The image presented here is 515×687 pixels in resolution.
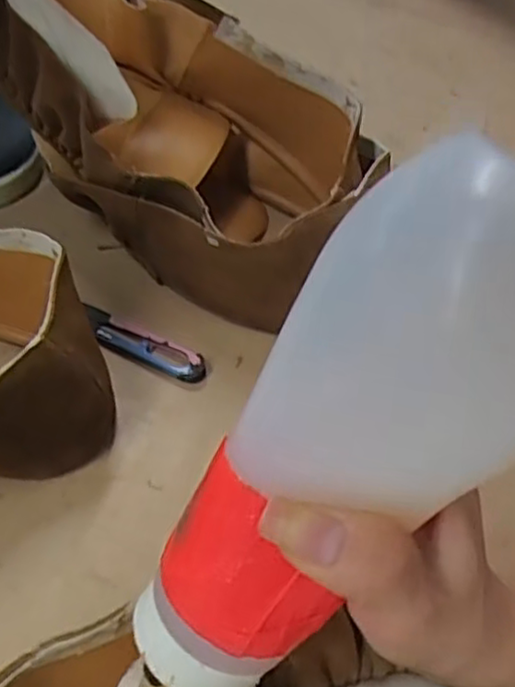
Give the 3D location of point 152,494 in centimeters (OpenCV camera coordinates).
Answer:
(-5.4, 7.7, 35.6)

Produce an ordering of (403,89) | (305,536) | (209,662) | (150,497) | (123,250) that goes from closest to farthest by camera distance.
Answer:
1. (305,536)
2. (209,662)
3. (150,497)
4. (123,250)
5. (403,89)

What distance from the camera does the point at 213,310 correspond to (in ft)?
1.400

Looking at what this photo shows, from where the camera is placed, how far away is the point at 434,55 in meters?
0.582

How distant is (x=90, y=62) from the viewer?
1.194 feet

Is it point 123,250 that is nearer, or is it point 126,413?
point 126,413

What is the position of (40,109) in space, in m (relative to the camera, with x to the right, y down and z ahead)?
(-0.121, -0.131, 0.385)

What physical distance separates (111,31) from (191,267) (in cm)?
15.2

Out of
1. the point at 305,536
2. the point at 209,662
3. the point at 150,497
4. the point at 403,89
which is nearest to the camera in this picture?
the point at 305,536

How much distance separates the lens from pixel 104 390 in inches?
13.28

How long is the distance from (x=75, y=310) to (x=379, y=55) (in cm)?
37.0

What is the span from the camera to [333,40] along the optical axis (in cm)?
56.6

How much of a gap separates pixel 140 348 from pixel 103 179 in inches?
3.86

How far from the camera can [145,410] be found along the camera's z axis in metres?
0.386

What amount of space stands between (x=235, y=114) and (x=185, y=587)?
339 mm

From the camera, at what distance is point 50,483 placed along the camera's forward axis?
0.355 meters

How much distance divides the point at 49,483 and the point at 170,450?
0.210ft

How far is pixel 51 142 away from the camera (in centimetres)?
40.9

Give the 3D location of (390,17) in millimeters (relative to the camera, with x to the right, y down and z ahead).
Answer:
(115, -285, 601)

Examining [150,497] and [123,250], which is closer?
[150,497]

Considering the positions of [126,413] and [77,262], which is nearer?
[126,413]

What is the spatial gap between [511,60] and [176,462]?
19.28 inches

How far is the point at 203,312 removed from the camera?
0.431 meters
